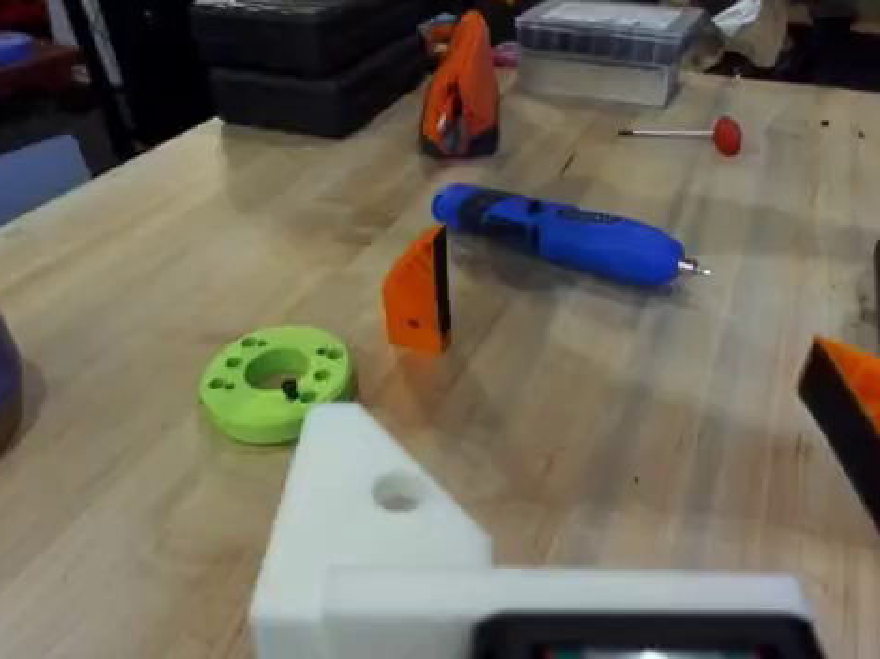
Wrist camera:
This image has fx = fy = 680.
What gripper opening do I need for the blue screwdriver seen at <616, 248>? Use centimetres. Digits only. 4.3
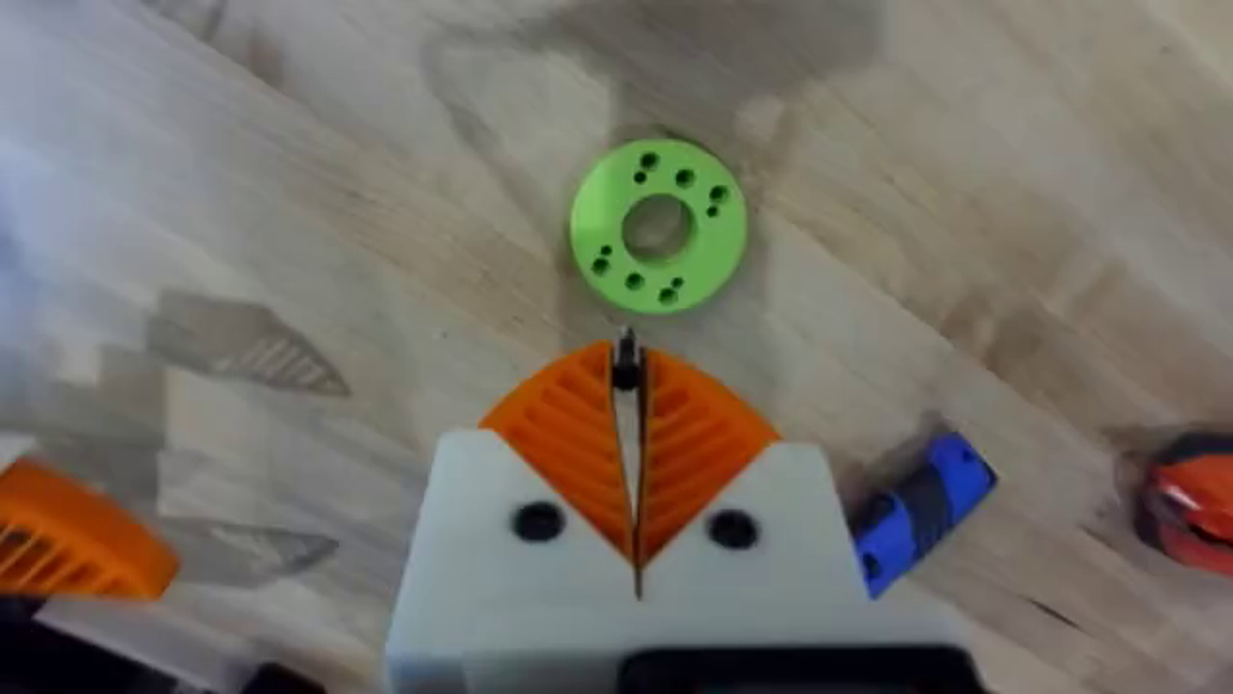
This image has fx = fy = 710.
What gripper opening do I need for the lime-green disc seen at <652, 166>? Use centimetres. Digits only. 8.7
